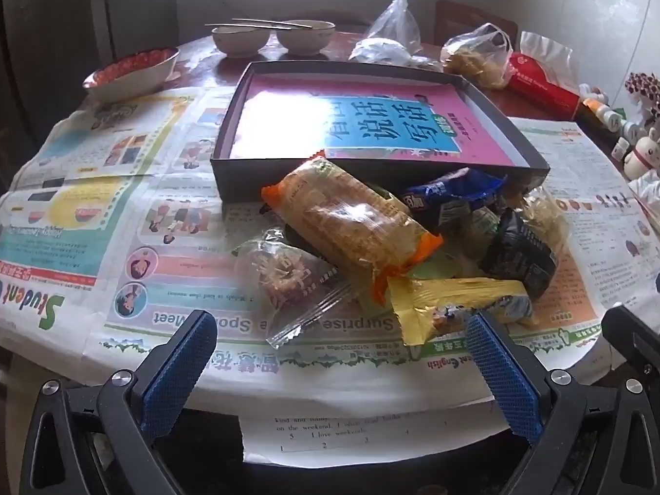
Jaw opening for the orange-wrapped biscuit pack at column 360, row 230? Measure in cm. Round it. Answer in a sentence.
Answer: From the image, the width of the orange-wrapped biscuit pack at column 360, row 230 is estimated at 5 cm.
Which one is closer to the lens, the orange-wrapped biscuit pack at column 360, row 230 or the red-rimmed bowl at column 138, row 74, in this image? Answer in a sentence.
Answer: Of the orange-wrapped biscuit pack at column 360, row 230 and the red-rimmed bowl at column 138, row 74, the shallower in depth is the orange-wrapped biscuit pack.
